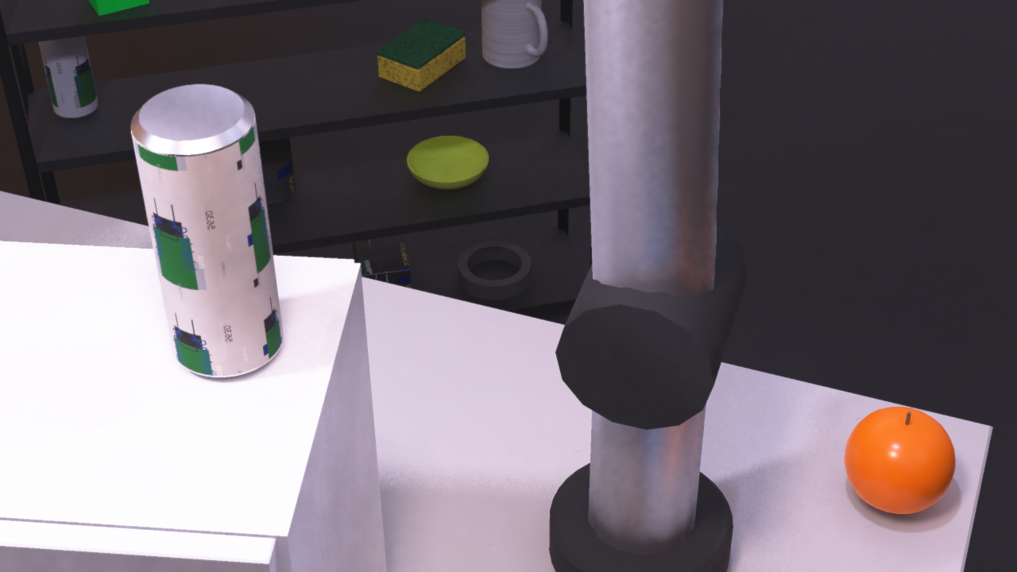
I'm checking: the can located at (209, 228) further than 200 centimeters from the camera? Answer yes or no.

No.

Depth reading at the point at (983, 199), in cm?

About 237.3 centimeters.

how far away is the point at (170, 166) from the camera in this shot
[cm]

About 66.9 centimeters.

The point at (93, 147) — depth, in cm?

About 186.6 centimeters.

What is the depth value of the point at (914, 482), in cm?

About 100.7 centimeters.

In this picture, how far from the camera is the point at (119, 330), in cm?

About 77.6 centimeters.

distance camera the point at (310, 364)
[cm]

About 75.6 centimeters.

